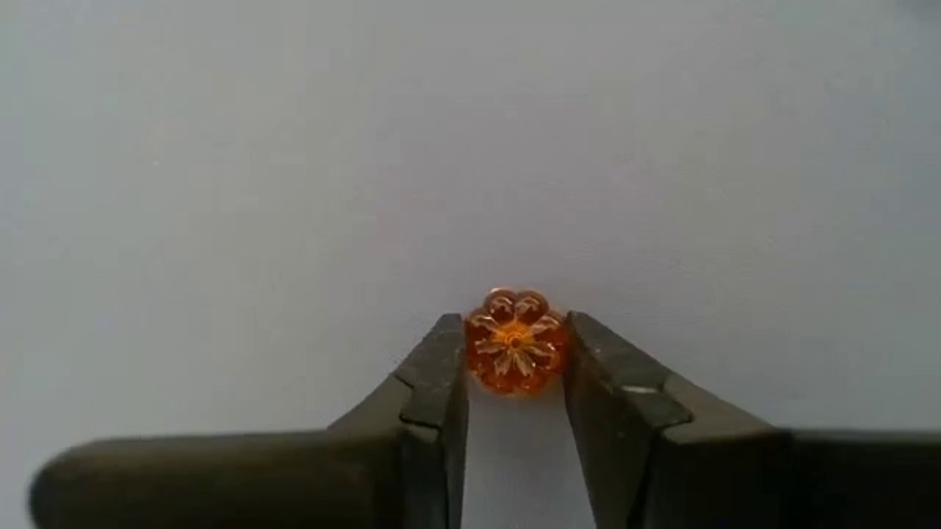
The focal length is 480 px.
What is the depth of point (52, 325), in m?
0.113
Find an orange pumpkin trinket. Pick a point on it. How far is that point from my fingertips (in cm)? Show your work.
Where the fingertips would meet: pixel (513, 343), depth ≈ 10.9 cm
Orange pumpkin trinket: pixel (513, 346), depth ≈ 10.0 cm
Forward = object depth − fingertip depth = 10.0 − 10.9 = -0.9 cm
Right of the fingertips ≈ -0.1 cm
Down from the fingertips ≈ -0.1 cm
Distance = √(forward² + right² + down²) = √((-0.9)² + (-0.1)² + (-0.1)²) = 0.9 cm
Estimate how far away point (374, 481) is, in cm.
3.7
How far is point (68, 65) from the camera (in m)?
0.122
